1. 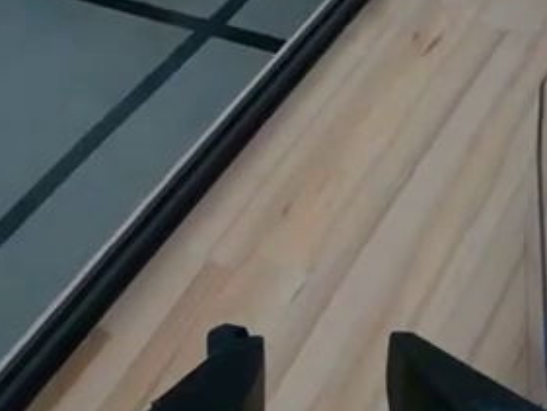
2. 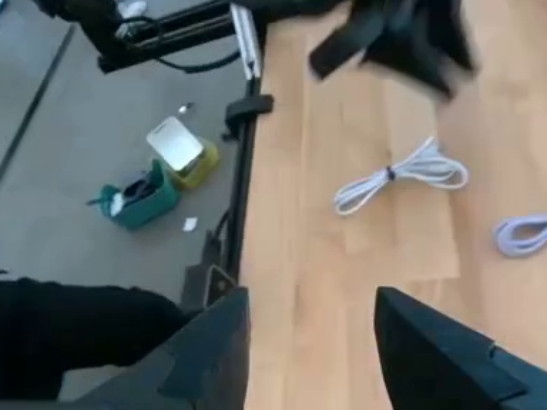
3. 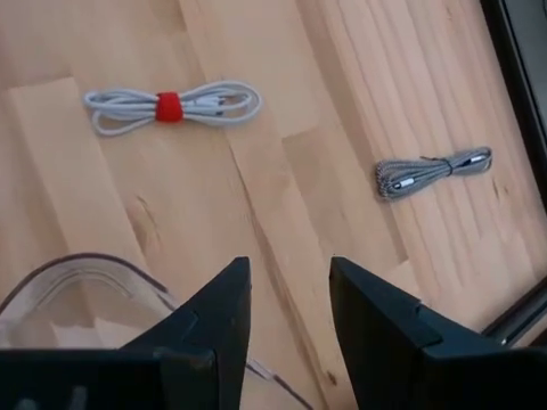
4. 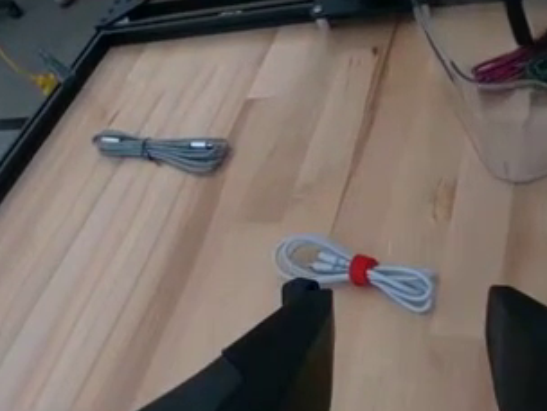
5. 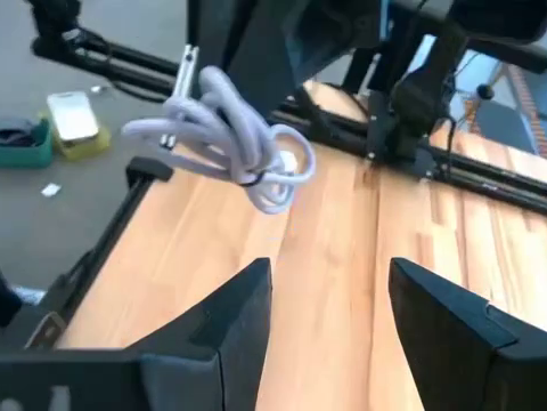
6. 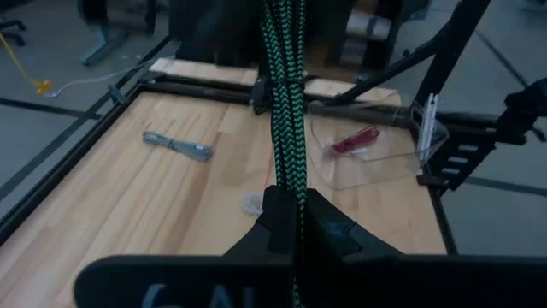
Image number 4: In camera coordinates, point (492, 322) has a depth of 10.0 cm.
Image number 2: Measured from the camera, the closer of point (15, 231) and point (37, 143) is point (15, 231).
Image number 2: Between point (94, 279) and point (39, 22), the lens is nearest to point (94, 279).
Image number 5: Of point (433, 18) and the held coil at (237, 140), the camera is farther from point (433, 18).
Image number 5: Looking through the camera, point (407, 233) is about 56.1 cm away.
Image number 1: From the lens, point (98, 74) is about 210.9 cm away.
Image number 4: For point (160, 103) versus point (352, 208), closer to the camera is point (352, 208).
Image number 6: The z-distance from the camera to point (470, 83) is 281.9 cm.
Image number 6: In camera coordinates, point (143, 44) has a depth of 287.4 cm.
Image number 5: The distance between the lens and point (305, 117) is 65.4 cm.
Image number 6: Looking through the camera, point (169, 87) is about 75.2 cm away.
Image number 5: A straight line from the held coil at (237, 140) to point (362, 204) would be 50.2 cm long.
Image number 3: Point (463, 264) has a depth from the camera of 40.8 cm.
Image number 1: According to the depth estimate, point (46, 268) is 159.1 cm from the camera.
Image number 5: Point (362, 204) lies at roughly 58.1 cm from the camera.
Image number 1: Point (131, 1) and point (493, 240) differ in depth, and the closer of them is point (493, 240).
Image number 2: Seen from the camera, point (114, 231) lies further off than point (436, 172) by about 132.6 cm.
